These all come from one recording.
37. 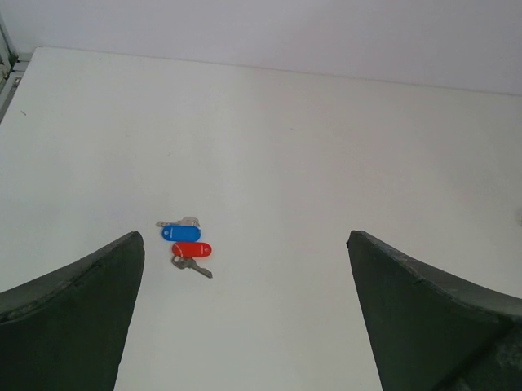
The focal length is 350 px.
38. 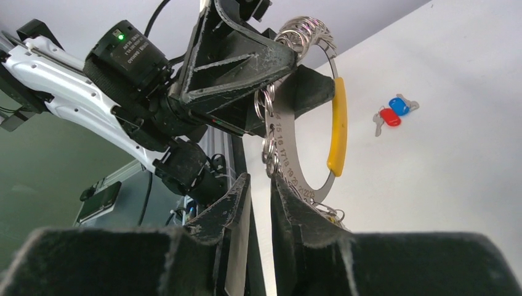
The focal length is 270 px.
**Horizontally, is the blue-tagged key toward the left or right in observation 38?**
right

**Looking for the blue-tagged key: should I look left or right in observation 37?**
left

